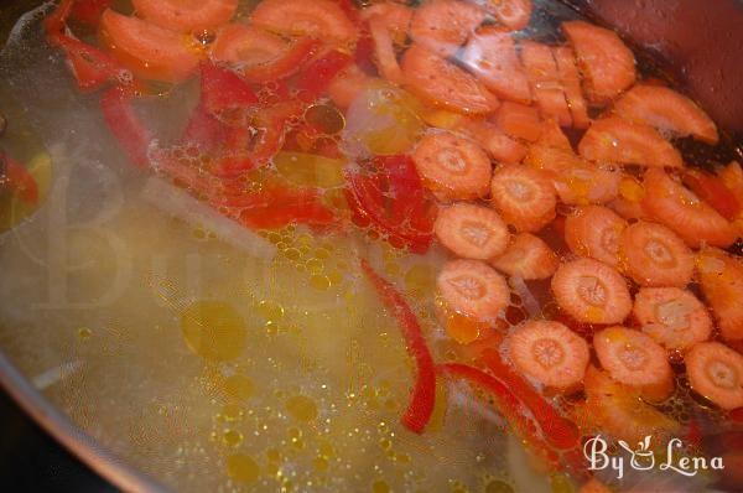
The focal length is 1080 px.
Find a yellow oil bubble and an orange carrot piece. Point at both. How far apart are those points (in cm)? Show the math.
Yellow oil bubble: at (213, 331), depth ≈ 28.7 cm
Orange carrot piece: at (591, 291), depth ≈ 32.0 cm
Offset in the image plane ≈ 10.7 cm
Depth offset = 32.0 - 28.7 = 3.3 cm
Total distance = √(offset in the image plane² + depth offset²) = √(10.7² + 3.3²) = 11.2 cm
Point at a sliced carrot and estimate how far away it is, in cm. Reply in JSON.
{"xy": [666, 112], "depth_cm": 38.2}
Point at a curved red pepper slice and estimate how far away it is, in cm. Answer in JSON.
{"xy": [414, 349], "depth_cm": 29.7}
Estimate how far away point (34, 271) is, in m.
0.282
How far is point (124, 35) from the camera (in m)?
0.337
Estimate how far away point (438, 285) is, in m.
0.311
